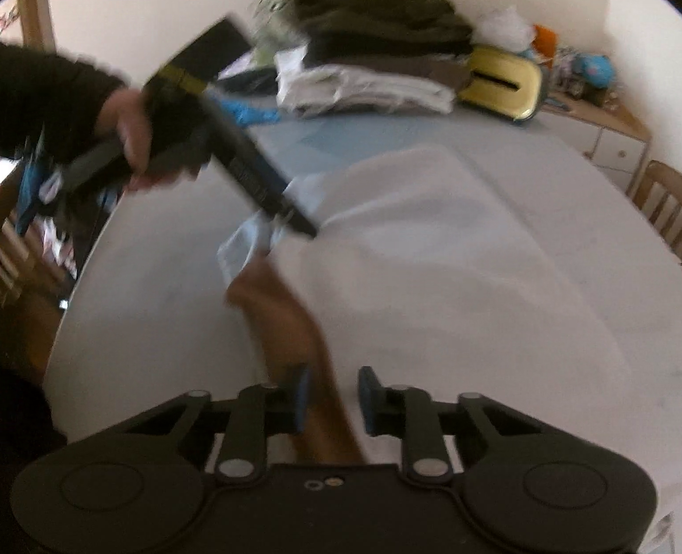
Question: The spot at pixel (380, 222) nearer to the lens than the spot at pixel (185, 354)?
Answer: Nope.

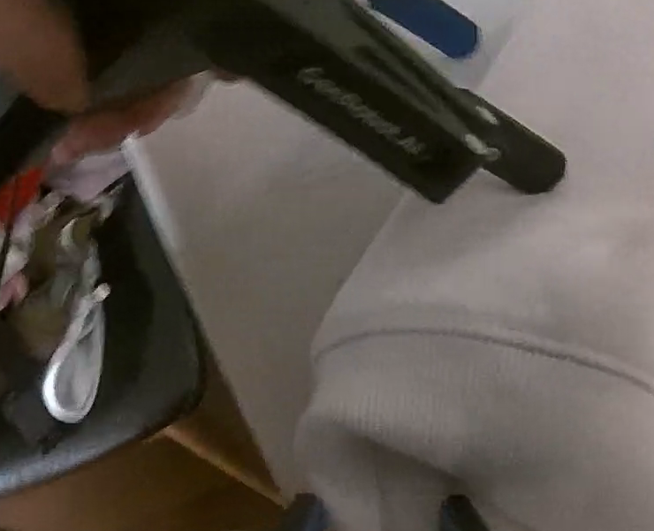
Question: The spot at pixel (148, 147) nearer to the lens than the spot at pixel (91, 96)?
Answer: Nope.

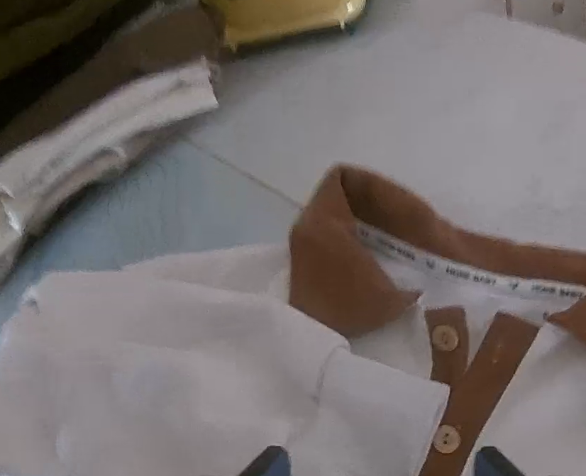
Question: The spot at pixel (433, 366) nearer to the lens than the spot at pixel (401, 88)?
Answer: Yep.

